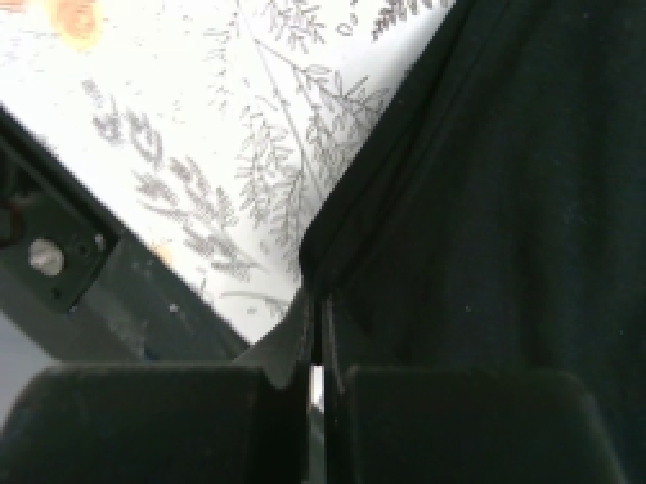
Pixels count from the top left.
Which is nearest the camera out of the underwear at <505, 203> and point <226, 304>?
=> underwear at <505, 203>
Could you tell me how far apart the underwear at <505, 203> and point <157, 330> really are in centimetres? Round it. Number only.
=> 18
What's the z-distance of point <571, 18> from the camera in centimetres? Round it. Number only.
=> 11
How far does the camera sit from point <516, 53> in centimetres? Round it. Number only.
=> 12
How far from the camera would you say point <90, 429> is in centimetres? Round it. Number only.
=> 3
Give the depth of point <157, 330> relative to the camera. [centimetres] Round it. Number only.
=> 21
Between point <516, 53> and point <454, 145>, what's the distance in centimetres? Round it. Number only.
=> 3
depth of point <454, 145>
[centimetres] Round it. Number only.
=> 13
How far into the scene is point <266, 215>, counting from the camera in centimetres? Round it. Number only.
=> 16
